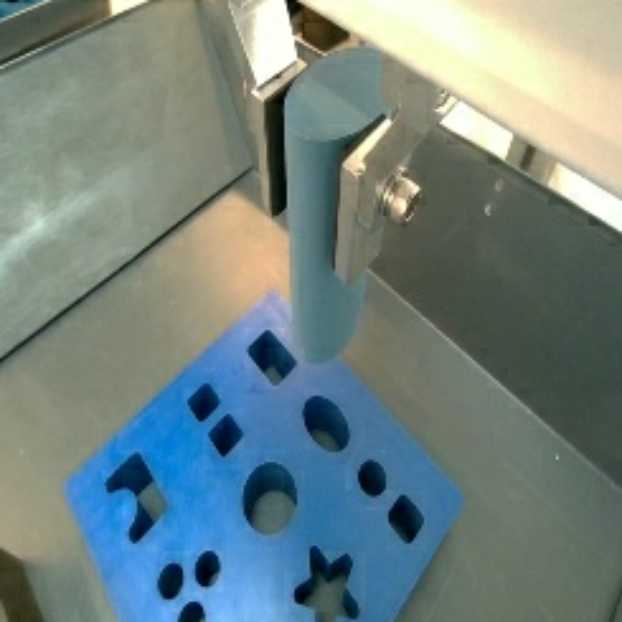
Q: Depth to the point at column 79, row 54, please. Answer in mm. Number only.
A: 463
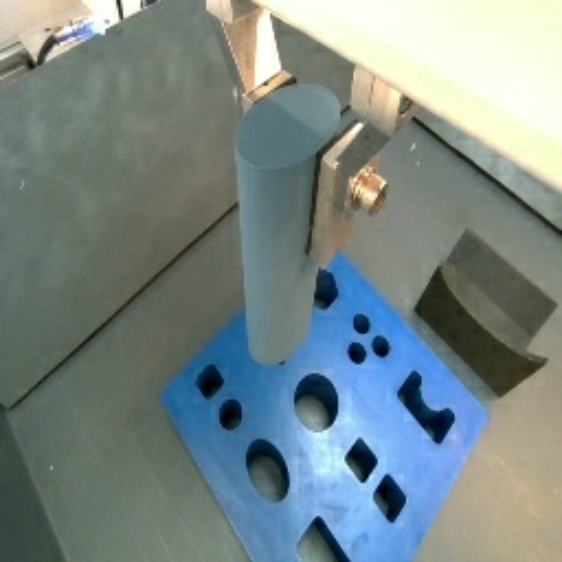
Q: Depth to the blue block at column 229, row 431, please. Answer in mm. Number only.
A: 318
